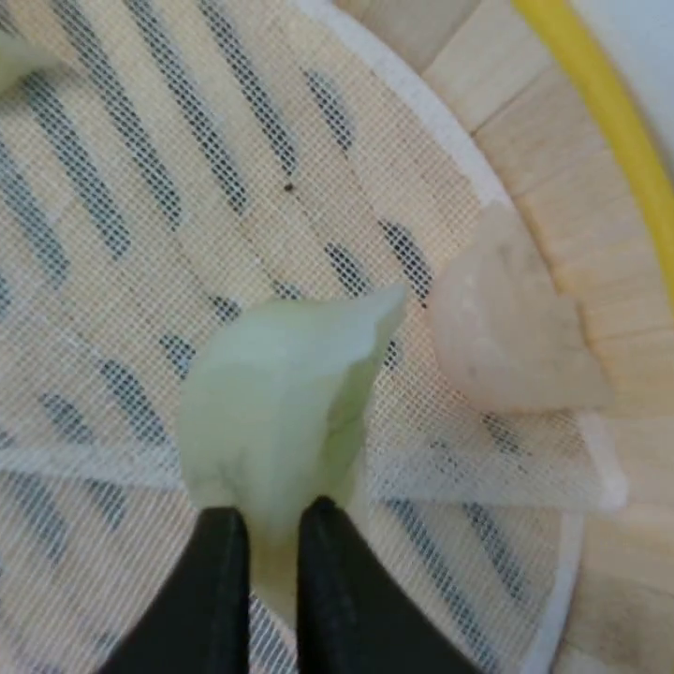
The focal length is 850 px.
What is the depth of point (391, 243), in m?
0.182
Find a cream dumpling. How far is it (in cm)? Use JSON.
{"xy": [507, 338], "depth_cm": 18.2}
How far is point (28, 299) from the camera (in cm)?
17.1
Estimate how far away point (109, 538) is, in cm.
17.1
